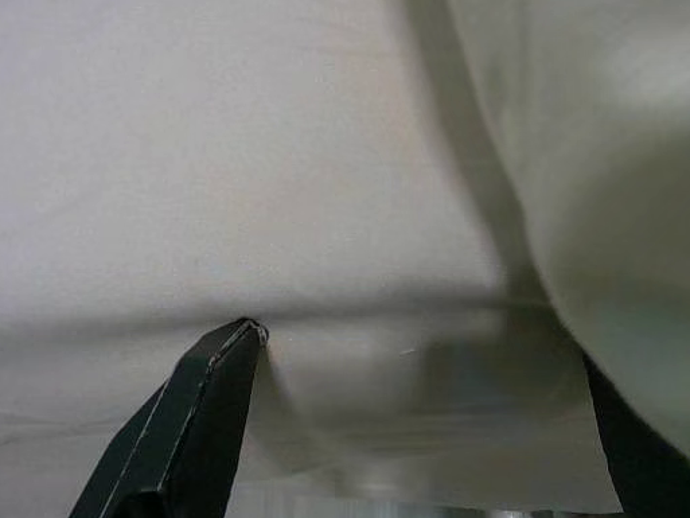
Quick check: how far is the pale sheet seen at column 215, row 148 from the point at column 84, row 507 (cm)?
7.7 centimetres.
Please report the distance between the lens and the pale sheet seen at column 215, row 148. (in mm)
123 millimetres.
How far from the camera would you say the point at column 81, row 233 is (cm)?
12.1 centimetres.
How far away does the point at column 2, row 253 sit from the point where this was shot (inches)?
4.8 inches.
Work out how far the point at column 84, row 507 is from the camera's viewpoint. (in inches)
2.7 inches.
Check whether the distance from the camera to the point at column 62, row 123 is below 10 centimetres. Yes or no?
No.
